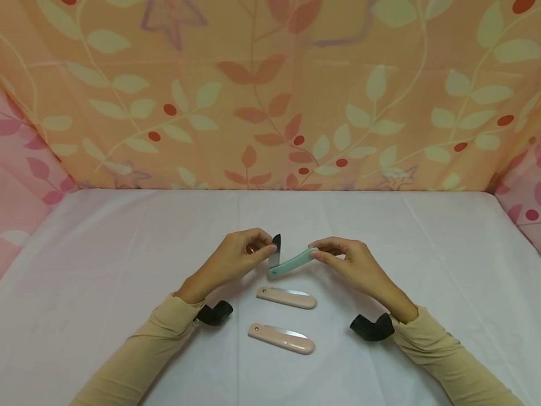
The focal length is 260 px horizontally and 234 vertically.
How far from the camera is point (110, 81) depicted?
1.451ft

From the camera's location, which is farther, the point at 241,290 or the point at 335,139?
the point at 335,139

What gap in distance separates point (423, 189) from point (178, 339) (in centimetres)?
61.6

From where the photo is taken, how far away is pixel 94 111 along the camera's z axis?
484 millimetres

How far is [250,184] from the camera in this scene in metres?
0.63

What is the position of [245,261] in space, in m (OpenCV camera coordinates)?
(-0.036, 0.094, 0.379)

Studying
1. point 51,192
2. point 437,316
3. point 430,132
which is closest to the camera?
point 437,316

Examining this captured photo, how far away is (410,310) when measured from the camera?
34.1cm

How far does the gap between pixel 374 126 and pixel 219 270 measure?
0.40 metres

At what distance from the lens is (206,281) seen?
35.4cm

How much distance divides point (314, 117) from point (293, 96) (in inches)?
2.37

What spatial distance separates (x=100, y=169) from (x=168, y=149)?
0.17 metres

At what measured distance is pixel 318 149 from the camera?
1.795ft

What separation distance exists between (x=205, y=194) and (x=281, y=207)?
18.5 cm

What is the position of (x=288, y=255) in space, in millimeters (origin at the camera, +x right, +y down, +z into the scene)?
(34, 110, 497)

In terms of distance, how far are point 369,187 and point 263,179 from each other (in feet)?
0.82

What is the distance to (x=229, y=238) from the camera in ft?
1.31

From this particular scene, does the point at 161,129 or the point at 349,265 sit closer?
the point at 349,265

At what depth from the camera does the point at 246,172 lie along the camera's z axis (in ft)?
1.94

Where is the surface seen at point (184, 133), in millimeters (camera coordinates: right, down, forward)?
(-170, -154, 520)

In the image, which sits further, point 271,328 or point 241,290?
point 241,290

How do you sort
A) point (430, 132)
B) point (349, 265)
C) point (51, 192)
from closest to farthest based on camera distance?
point (349, 265)
point (430, 132)
point (51, 192)

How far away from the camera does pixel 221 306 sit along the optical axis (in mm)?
398
